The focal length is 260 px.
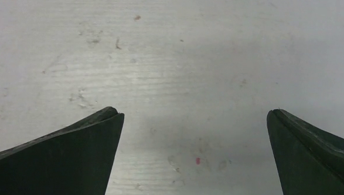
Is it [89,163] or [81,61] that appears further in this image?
[81,61]

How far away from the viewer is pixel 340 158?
0.233 ft

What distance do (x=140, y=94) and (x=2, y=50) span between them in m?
0.125

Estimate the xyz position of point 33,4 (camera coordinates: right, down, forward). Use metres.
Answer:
(-0.120, -0.080, 0.228)

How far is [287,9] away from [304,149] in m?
0.159

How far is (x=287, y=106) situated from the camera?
208mm

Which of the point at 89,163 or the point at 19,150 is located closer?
the point at 19,150

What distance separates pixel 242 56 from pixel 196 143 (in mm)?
84

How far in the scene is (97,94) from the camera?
0.221m

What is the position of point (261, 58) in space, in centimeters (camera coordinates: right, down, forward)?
(7.7, -3.3, 21.1)

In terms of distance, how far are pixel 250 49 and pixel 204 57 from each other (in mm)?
40

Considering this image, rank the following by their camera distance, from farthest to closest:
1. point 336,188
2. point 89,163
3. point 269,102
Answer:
point 269,102
point 89,163
point 336,188

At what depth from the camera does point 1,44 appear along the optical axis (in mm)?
229

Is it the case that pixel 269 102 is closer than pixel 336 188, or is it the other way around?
pixel 336 188

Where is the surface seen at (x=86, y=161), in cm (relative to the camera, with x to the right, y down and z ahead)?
(-3.5, 2.6, 11.0)

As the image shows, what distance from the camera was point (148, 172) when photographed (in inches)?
8.50

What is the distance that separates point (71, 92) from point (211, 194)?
0.144 metres

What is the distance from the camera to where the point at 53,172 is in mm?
87

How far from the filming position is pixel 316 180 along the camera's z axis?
0.086 metres

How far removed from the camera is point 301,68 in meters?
0.207

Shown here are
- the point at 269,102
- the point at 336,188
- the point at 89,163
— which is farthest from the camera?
the point at 269,102

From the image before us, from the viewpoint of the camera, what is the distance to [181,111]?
0.706ft

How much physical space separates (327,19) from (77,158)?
222 millimetres
